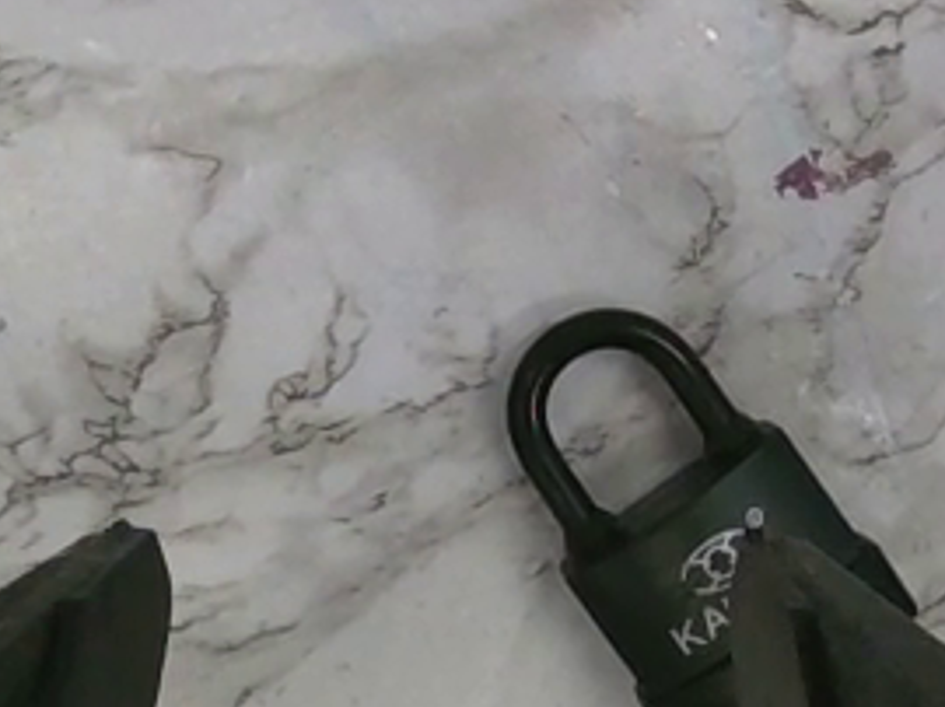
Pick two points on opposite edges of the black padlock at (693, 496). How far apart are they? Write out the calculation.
True size ≈ 5.1 cm
Edge pixels: (575, 589), (780, 430)
Size in pixels = √((780 − 575)² + (589 − 430)²) = 259 px
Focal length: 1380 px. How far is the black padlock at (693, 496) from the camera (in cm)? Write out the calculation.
Distance from the camera = focal length × true size / size in pixels = 1380 × 5.1 / 259 = 27.2 cm
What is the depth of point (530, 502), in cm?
28.7
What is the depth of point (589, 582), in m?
0.269
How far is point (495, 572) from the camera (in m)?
0.288
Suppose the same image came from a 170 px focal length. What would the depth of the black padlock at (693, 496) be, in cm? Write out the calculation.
Distance from the camera = focal length × true size / size in pixels = 170 × 5.1 / 259 = 3.3 cm
